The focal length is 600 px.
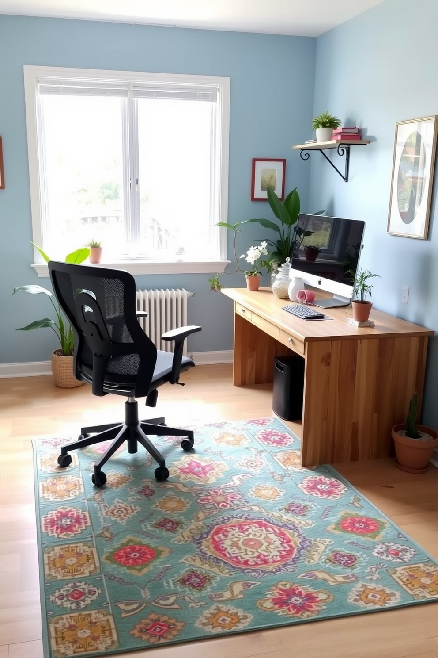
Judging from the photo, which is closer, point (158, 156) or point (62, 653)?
point (62, 653)

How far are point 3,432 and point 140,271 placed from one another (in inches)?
60.4

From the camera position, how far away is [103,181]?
4199 millimetres

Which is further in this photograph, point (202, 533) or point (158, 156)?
point (158, 156)

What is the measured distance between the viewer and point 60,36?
3855 millimetres

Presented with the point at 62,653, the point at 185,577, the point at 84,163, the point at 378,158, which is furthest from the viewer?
the point at 84,163

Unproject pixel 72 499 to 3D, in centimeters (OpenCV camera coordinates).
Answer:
(-65, 75, 264)

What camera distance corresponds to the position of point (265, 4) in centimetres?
348

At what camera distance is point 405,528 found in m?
2.46

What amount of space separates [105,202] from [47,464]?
2.02 metres

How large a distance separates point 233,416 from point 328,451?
770 millimetres

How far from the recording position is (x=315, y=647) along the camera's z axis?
1827mm

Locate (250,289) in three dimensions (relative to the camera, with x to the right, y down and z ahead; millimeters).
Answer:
(211, -261, 3992)

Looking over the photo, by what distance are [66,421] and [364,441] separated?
1.70 metres

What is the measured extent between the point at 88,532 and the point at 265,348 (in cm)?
208

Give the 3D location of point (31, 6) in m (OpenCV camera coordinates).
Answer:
(-1.13, -1.93, 3.59)

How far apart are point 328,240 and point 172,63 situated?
1.73 m

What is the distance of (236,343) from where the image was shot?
410 cm

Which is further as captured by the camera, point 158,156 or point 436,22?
point 158,156

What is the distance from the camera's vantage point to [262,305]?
3.50m

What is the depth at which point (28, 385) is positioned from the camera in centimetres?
409

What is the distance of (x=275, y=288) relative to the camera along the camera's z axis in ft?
12.2

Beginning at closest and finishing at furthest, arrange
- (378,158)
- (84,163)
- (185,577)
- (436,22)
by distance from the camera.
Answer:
(185,577) < (436,22) < (378,158) < (84,163)
